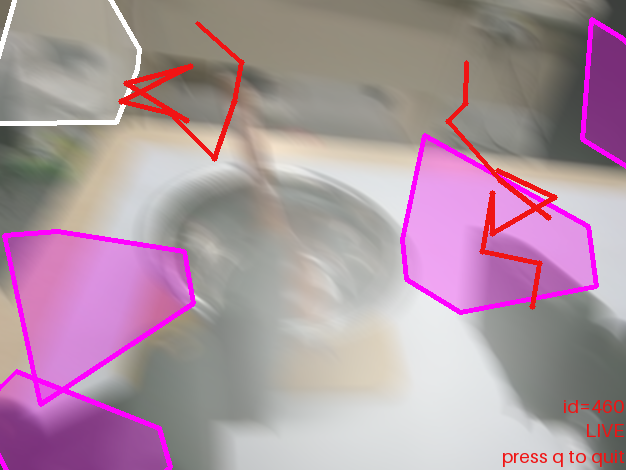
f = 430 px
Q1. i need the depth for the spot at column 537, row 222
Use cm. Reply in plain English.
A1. The estimated depth of the spot at column 537, row 222 from the camera is 37.6 cm.

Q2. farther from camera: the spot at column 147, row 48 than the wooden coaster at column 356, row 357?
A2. yep

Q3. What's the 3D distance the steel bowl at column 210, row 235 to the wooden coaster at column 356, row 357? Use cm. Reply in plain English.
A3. The vector from the steel bowl at column 210, row 235 to the wooden coaster at column 356, row 357 has a length of 11.2 cm.

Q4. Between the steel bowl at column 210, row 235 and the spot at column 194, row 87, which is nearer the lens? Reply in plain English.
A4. Looking at the spot at column 194, row 87 and the steel bowl at column 210, row 235, the camera sits closer to the steel bowl at column 210, row 235.

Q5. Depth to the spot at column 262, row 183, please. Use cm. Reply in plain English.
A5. Measured from the camera, the spot at column 262, row 183 is 26.6 cm away.

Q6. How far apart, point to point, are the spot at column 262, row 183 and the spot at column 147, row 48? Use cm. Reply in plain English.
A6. The vector from the spot at column 262, row 183 to the spot at column 147, row 48 has a length of 145.2 cm.

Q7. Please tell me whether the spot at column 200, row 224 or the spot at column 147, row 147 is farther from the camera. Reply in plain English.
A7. When the spot at column 200, row 224 and the spot at column 147, row 147 are compared by camera distance, the farther is the spot at column 147, row 147.

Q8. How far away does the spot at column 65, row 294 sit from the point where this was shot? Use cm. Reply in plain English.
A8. The spot at column 65, row 294 has a depth from the camera of 26.8 cm.

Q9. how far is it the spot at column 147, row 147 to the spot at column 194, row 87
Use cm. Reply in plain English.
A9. Taking depth into account, the spot at column 147, row 147 and the spot at column 194, row 87 are 196.8 cm apart.

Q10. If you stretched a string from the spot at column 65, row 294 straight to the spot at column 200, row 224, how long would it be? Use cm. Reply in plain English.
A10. The vector from the spot at column 65, row 294 to the spot at column 200, row 224 has a length of 9.4 cm.

